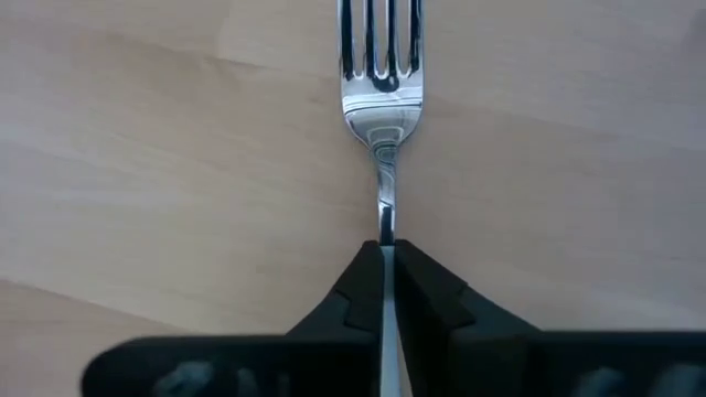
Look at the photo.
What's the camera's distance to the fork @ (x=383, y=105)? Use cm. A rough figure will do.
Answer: 12 cm
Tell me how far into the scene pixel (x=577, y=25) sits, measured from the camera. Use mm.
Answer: 122 mm
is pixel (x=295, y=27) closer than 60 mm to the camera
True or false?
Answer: false
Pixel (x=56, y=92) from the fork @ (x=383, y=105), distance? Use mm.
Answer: 124 mm
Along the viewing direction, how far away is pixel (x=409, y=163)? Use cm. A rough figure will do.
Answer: 12 cm
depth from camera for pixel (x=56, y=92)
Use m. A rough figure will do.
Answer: 0.13 m
